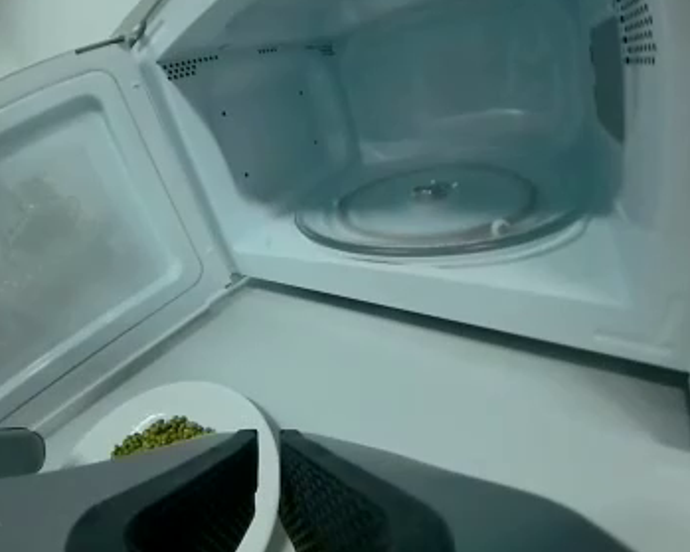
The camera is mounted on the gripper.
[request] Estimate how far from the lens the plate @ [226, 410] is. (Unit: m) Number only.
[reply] 0.156
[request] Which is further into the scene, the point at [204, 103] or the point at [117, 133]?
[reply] point at [204, 103]
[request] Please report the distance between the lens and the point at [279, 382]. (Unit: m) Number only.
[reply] 0.183
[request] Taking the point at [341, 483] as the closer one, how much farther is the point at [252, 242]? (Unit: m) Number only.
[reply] 0.197
